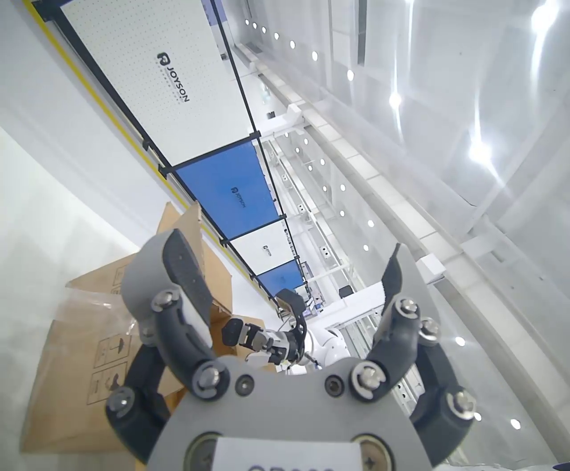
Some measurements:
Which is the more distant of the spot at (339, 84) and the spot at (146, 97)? The spot at (339, 84).
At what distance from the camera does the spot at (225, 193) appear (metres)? 2.86 m.
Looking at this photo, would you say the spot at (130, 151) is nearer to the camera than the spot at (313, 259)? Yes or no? Yes.
